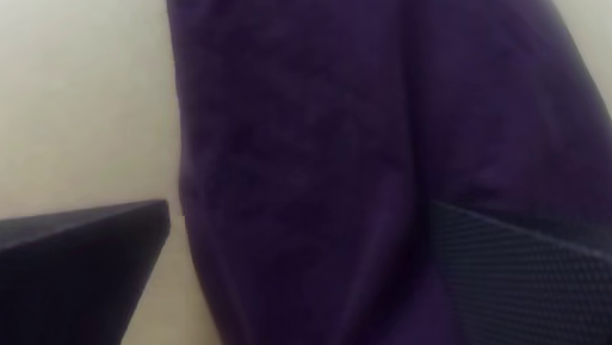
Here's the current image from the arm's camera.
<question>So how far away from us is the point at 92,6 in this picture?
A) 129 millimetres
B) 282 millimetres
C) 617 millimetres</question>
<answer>A</answer>
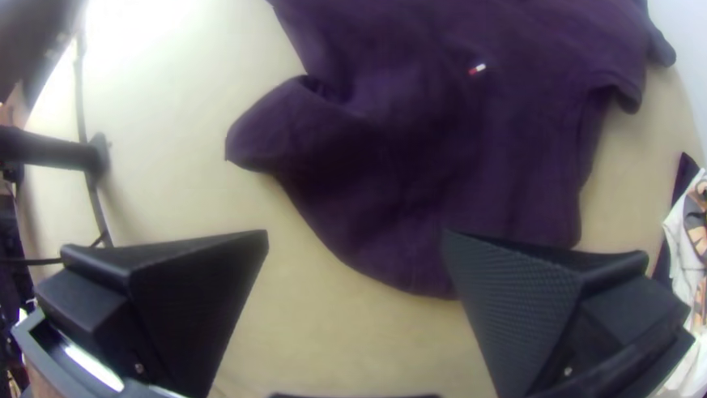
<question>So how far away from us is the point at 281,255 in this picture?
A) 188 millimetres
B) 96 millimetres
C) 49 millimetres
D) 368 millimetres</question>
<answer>A</answer>
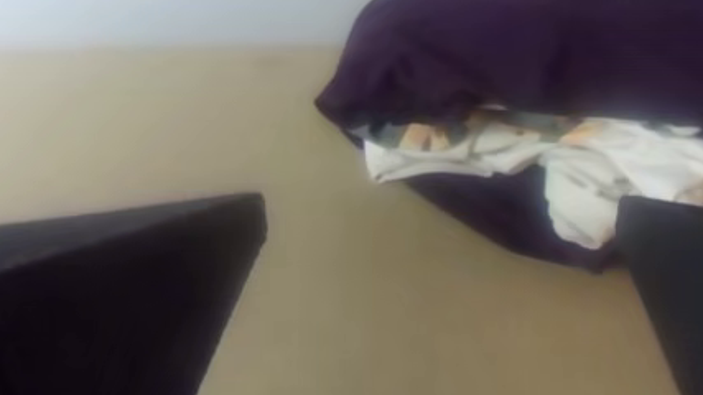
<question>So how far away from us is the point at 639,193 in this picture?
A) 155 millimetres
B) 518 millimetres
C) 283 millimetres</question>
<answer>C</answer>
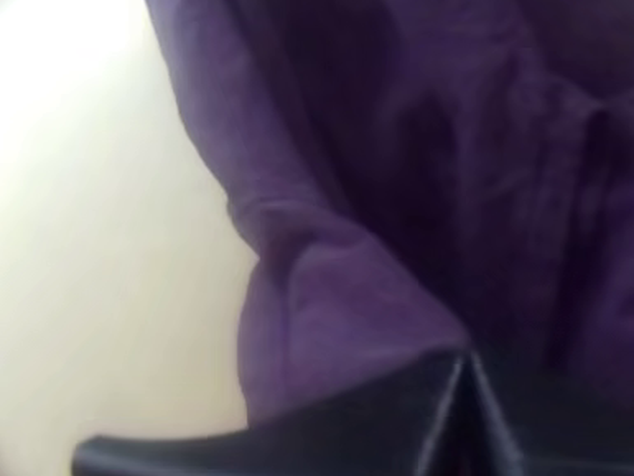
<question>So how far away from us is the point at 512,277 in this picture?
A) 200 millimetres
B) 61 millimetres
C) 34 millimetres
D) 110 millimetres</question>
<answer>A</answer>
